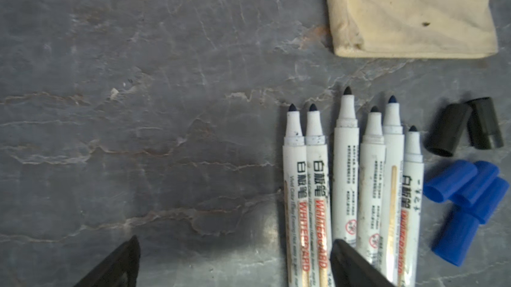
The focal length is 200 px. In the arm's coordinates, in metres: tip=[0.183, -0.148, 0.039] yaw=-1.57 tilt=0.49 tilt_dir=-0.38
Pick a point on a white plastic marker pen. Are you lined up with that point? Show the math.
White plastic marker pen: at (295, 148)
Where the gripper would land: (217, 226)
Offset right in the image ≈ 0.045 m
Offset up in the image ≈ 0.044 m
Image right, in the arm's axes = (cos(yaw), sin(yaw)) = (cos(-1.57), sin(-1.57)) = (0.001, -1.000)
Image up, in the arm's axes = (-sin(yaw), cos(yaw)) = (1.000, 0.001)
Move = offset right × image right + offset up × image up = 0.045 × (0.001, -1.000) + 0.044 × (1.000, 0.001) = (0.044, -0.045) m
Goal = tip + move = (0.183, -0.148) + (0.044, -0.045) = (0.227, -0.193) m
Distance to move = √(0.044² + (-0.045)²) = 0.063 m
Lined up (within 0.02 m)? 0.063 ≥ 0.02, so no
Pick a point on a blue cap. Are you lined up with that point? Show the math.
Blue cap: at (441, 186)
Where the gripper would land: (217, 226)
Offset right in the image ≈ 0.151 m
Offset up in the image ≈ 0.018 m
Image right, in the arm's axes = (cos(yaw), sin(yaw)) = (cos(-1.57), sin(-1.57)) = (0.001, -1.000)
Image up, in the arm's axes = (-sin(yaw), cos(yaw)) = (1.000, 0.001)
Move = offset right × image right + offset up × image up = 0.151 × (0.001, -1.000) + 0.018 × (1.000, 0.001) = (0.018, -0.151) m
Goal = tip + move = (0.183, -0.148) + (0.018, -0.151) = (0.201, -0.299) m
Distance to move = √(0.018² + (-0.151)²) = 0.152 m
Lined up (within 0.02 m)? 0.152 ≥ 0.02, so no
